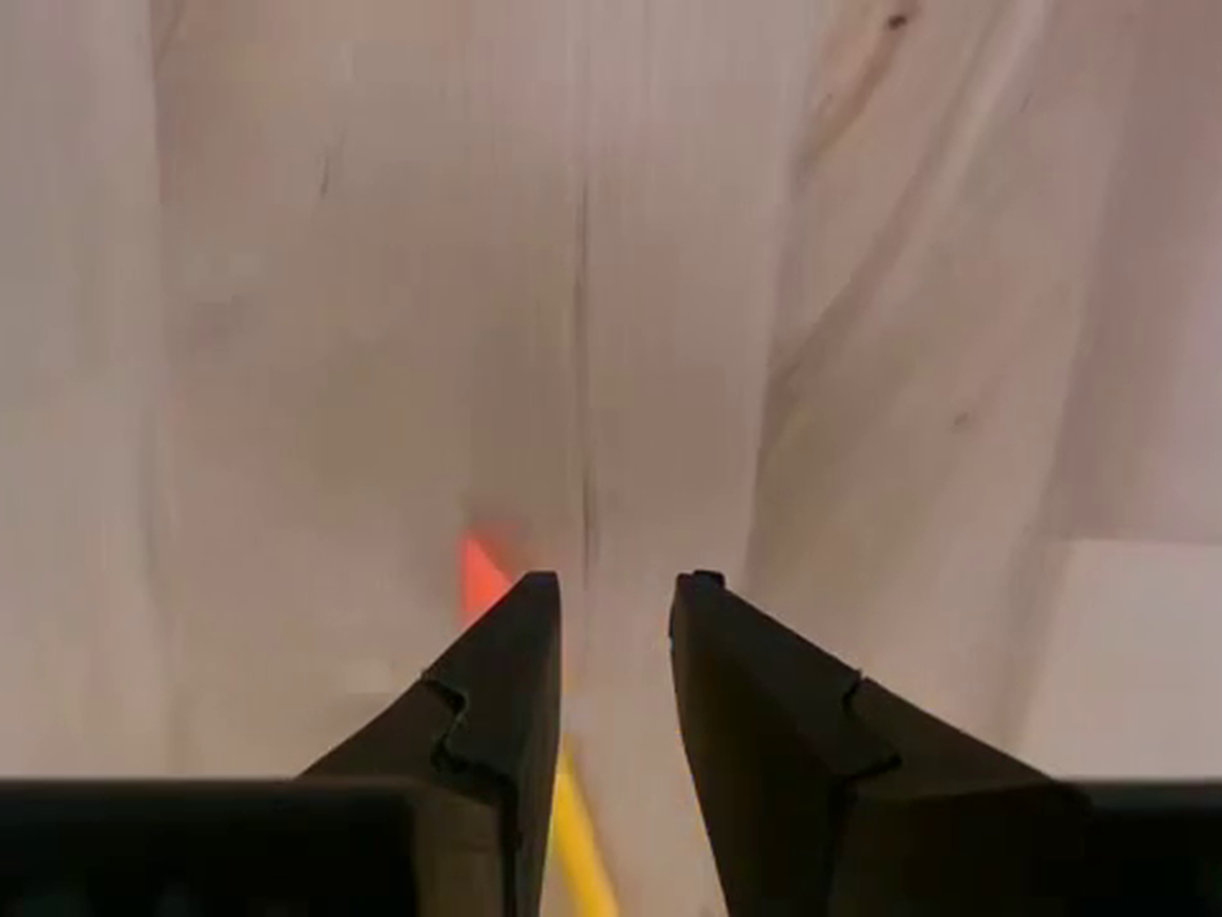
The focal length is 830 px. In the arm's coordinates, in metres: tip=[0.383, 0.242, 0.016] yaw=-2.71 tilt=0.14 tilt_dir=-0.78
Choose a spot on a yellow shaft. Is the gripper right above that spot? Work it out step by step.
Yellow shaft: at (576, 829)
Going straight down, the gripper lands at: (617, 547)
Error right in the picture ≈ -0.006 m
Error up in the picture ≈ -0.052 m
Picture right, in the arm's axes = (cos(yaw), sin(yaw)) = (cos(-2.71), sin(-2.71)) = (-0.908, -0.418)
Picture up, in the arm's axes = (-sin(yaw), cos(yaw)) = (0.418, -0.908)
Move = error right × picture right + error up × picture up = -0.006 × (-0.908, -0.418) + (-0.052) × (0.418, -0.908) = (-0.016, 0.050) m
Target = tip + move = (0.383, 0.242) + (-0.016, 0.050) = (0.367, 0.292) m
Distance to move = √((-0.016)² + 0.050²) = 0.052 m
Lined up (within 0.02 m)? 0.052 ≥ 0.02, so no
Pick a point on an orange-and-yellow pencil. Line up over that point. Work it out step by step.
Orange-and-yellow pencil: at (482, 574)
Going straight down, the gripper lands at: (617, 547)
Error right in the picture ≈ -0.022 m
Error up in the picture ≈ -0.005 m
Picture right, in the arm's axes = (cos(yaw), sin(yaw)) = (cos(-2.71), sin(-2.71)) = (-0.908, -0.418)
Picture up, in the arm's axes = (-sin(yaw), cos(yaw)) = (0.418, -0.908)
Move = error right × picture right + error up × picture up = -0.022 × (-0.908, -0.418) + (-0.005) × (0.418, -0.908) = (0.018, 0.014) m
Target = tip + move = (0.383, 0.242) + (0.018, 0.014) = (0.401, 0.256) m
Distance to move = √(0.018² + 0.014²) = 0.023 m
Lined up already (within 0.02 m)? 0.023 ≥ 0.02, so no
